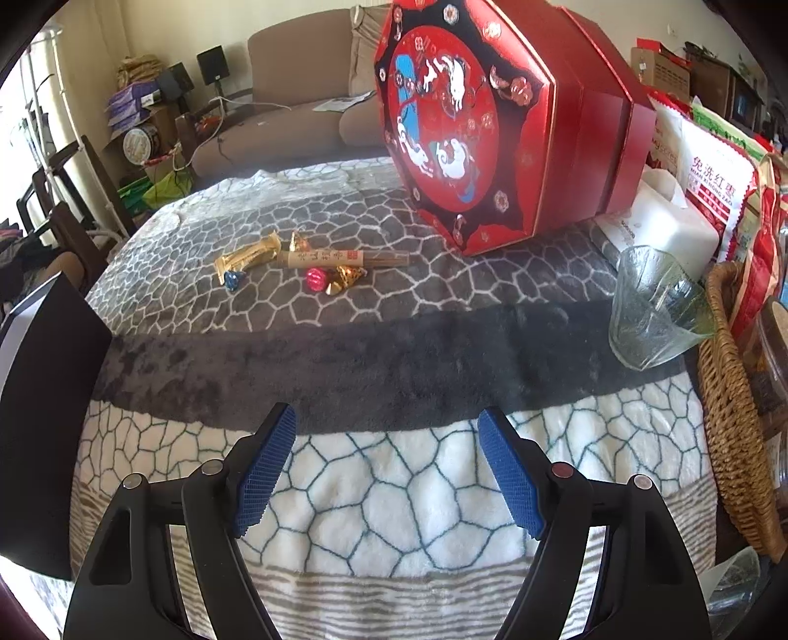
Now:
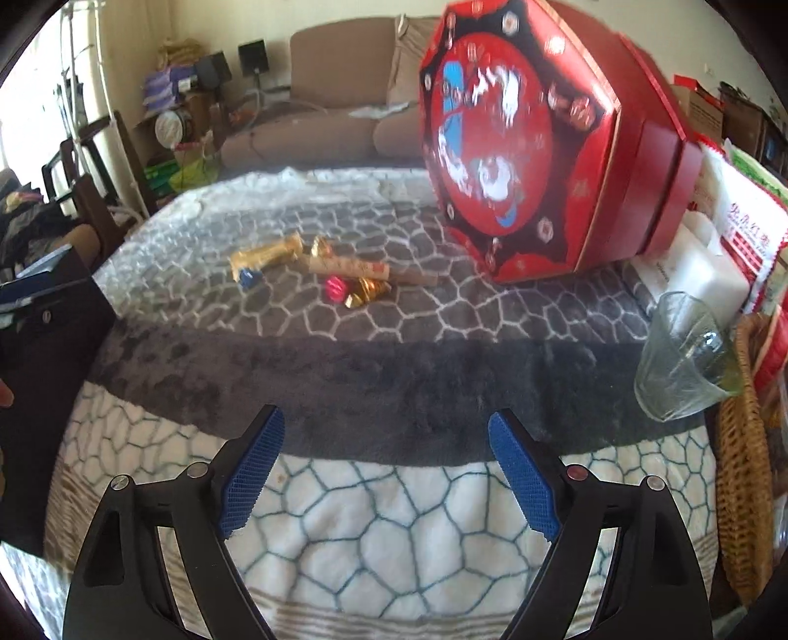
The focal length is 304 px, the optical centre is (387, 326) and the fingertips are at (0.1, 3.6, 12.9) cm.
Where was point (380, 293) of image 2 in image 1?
[357, 278]
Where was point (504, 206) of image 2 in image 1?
[463, 183]
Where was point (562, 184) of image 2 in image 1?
[511, 157]
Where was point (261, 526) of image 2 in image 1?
[272, 504]
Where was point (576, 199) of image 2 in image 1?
[525, 170]
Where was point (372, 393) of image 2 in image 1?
[358, 369]
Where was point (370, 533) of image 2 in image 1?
[370, 497]
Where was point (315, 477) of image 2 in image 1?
[315, 452]
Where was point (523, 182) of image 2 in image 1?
[477, 160]
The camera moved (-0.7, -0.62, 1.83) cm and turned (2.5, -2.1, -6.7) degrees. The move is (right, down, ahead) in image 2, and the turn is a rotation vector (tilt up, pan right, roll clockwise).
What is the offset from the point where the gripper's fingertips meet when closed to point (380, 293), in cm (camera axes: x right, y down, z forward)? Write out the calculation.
Same point in image 1: (357, 278)
Lens distortion: small
Without the rotation = (357, 278) rotated by (-2.5, 2.1, 6.7) degrees = (373, 289)
Shift in x = 373 − 380 = -7 px, too small to triangulate
Estimated depth ≈ 25.9 cm
Right of the camera = (x − centre x) × depth / focal length = (380 − 387) × 25.9 / 304 = -0.6 cm
Down from the camera = (y − centre y) × depth / focal length = (293 − 326) × 25.9 / 304 = -2.8 cm
From the fingertips = (right, down, depth) − fingertips = (-0.6, -2.8, 25.9) − (0.1, 3.6, 12.9) = (-0.7, -6.4, 13.0) cm
Is that point where the fingertips would close? no
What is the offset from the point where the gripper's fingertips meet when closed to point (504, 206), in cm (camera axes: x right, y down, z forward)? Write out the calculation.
Same point in image 1: (463, 183)
Lens distortion: too large to triangulate
Estimated depth ≈ 21.0 cm
Right of the camera ≈ 9.1 cm
Down from the camera ≈ -9.4 cm
From the fingertips = (right, down, depth) − fingertips = (9.1, -9.4, 21.0) − (0.1, 3.6, 12.9) = (9.0, -13.0, 8.1) cm
Is that point where the fingertips would close? no
